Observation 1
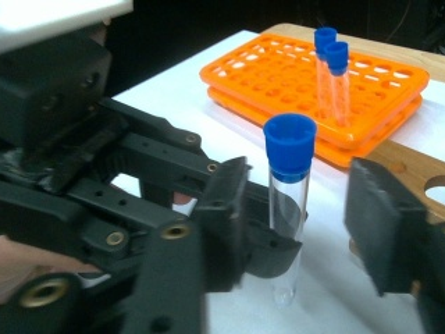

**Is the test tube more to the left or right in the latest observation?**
Right

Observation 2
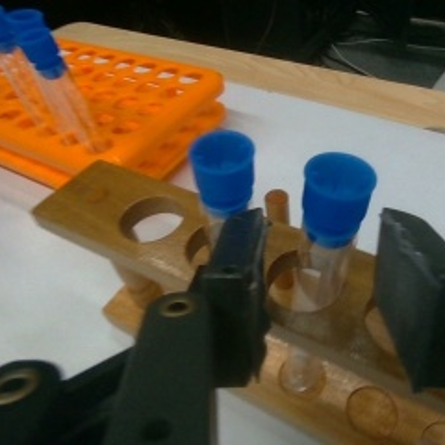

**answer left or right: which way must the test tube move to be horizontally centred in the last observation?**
Right

